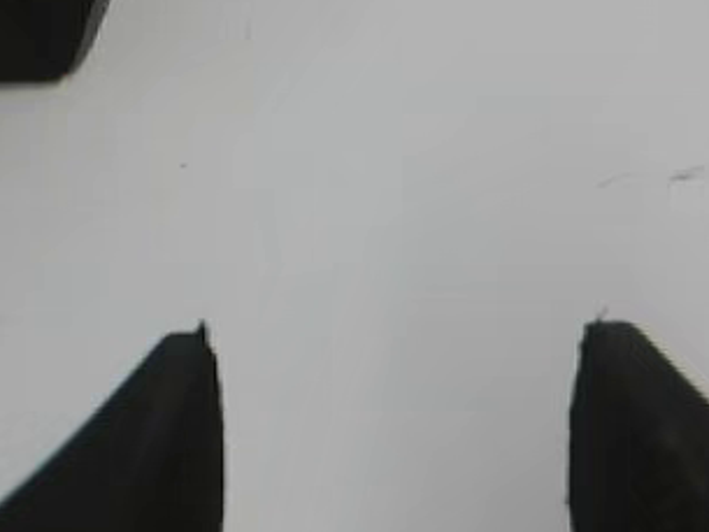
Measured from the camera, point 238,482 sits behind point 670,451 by 23.7 cm.
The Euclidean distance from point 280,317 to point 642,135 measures 13.5 cm.
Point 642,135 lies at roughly 37.6 cm from the camera.
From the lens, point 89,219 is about 37.5 cm away.
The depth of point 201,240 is 36.8 cm.
